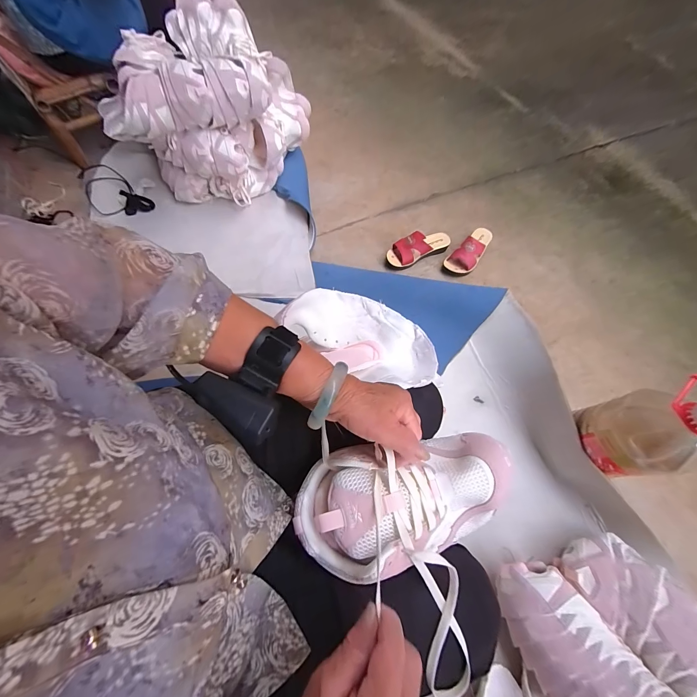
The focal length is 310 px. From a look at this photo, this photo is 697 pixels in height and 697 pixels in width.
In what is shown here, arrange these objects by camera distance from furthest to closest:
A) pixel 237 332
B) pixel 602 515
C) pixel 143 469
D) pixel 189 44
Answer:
pixel 189 44 → pixel 602 515 → pixel 237 332 → pixel 143 469

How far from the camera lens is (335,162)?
1210mm

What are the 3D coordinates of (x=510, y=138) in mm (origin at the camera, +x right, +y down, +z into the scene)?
(709, -920, 1341)

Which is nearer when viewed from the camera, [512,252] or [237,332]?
[237,332]

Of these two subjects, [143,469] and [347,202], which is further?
[347,202]

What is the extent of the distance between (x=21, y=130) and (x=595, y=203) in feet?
7.139

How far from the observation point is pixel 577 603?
1.738 ft

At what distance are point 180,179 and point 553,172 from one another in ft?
4.630

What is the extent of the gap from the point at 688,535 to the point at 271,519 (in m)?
0.939

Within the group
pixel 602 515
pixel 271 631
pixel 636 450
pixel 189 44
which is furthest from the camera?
pixel 189 44

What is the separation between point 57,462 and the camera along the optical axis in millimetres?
150

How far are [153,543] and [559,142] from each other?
6.004 feet

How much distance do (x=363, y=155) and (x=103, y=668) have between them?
143.4 centimetres

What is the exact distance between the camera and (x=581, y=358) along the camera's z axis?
0.886m

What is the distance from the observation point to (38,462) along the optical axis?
0.144 metres

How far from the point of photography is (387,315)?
421mm

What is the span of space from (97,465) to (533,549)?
81.6cm

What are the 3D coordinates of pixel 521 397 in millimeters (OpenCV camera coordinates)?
(440, 126, 779)

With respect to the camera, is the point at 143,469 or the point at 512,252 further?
the point at 512,252

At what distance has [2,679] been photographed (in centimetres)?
12.0

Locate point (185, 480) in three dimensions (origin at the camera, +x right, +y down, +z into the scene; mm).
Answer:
(-114, 92, 213)

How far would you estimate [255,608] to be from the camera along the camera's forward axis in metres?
0.259

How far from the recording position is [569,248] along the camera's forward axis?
1.033m
